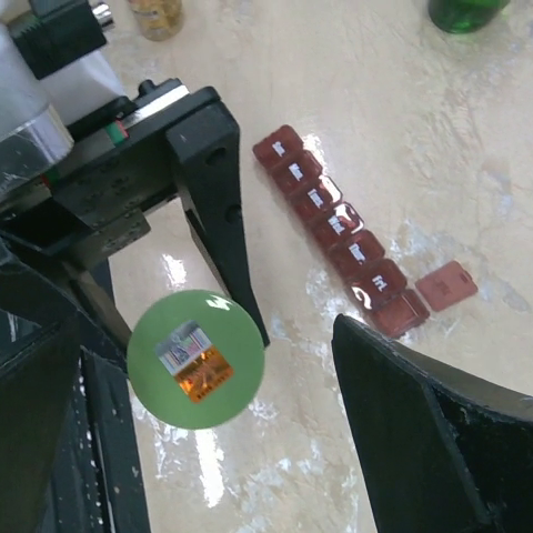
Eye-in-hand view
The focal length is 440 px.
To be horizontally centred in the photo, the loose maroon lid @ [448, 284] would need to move left.
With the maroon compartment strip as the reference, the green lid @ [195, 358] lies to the left in the picture.
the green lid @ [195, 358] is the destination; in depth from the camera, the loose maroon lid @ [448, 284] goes closer
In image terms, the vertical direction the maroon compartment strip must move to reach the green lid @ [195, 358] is down.
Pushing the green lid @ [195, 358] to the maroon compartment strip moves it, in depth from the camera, farther
